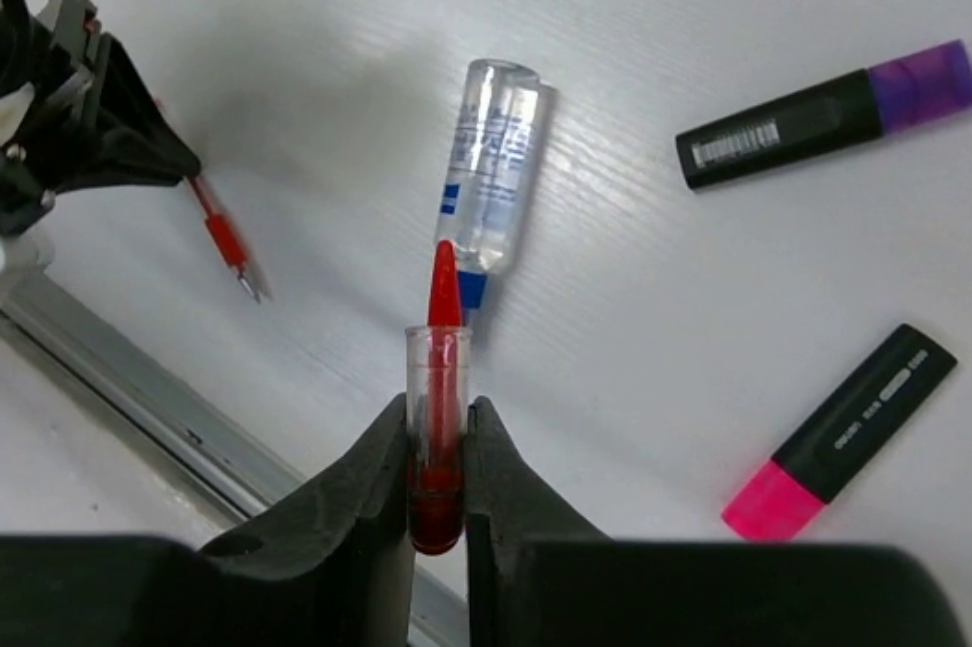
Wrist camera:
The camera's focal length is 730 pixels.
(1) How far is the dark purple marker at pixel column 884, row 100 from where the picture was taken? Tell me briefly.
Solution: Around 26.5 centimeters.
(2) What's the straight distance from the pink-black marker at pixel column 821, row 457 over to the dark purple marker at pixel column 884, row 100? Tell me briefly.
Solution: About 13.6 centimeters.
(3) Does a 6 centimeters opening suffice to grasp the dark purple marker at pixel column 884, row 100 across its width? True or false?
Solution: true
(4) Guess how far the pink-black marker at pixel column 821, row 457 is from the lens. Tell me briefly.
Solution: Roughly 27.8 centimeters.
